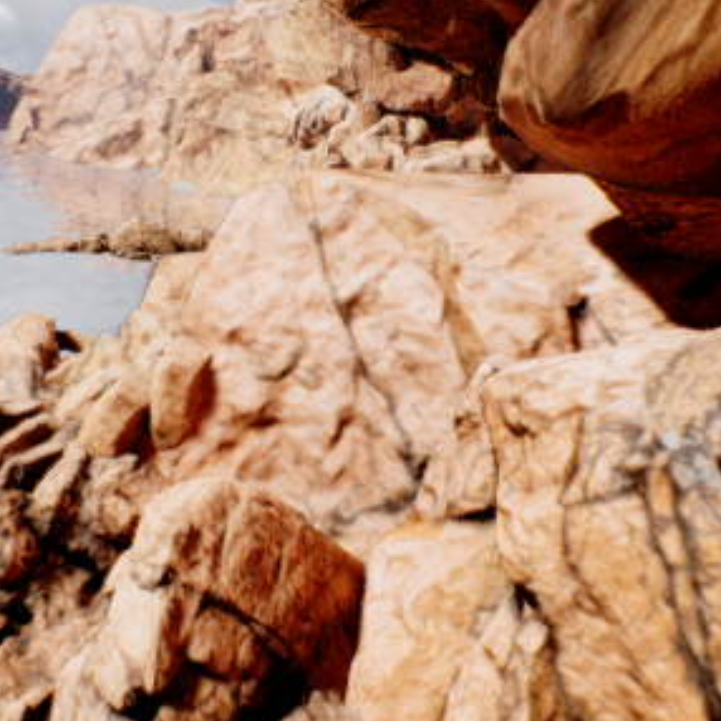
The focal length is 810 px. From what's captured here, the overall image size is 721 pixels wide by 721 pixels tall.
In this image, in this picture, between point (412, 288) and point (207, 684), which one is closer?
point (207, 684)

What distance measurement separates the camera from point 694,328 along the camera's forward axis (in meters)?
13.1

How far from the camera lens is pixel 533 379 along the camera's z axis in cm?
1234

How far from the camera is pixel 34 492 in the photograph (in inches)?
690

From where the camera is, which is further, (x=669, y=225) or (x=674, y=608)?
(x=669, y=225)

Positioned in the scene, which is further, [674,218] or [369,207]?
[369,207]

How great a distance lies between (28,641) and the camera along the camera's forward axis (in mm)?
16347

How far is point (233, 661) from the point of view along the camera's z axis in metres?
12.6

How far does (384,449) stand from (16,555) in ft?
26.4

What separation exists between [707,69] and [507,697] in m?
8.39

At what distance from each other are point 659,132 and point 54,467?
1393 cm

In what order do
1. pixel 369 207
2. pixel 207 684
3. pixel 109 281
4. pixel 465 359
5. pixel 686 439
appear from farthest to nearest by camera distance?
pixel 109 281
pixel 369 207
pixel 465 359
pixel 207 684
pixel 686 439

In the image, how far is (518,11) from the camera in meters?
14.9

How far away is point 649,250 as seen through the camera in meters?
14.6

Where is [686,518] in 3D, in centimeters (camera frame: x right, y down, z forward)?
(362, 169, 983)

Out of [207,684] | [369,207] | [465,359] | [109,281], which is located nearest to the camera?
[207,684]

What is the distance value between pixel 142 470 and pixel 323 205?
7160 millimetres

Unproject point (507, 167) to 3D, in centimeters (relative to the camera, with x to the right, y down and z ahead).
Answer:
(1407, -1923, 7876)

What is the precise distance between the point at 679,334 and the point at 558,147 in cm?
341

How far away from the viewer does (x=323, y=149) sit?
247 ft

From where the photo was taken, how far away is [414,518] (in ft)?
53.0

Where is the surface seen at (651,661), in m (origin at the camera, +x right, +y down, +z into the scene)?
(3.40, 3.50, 10.59)

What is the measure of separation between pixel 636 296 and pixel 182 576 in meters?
8.70
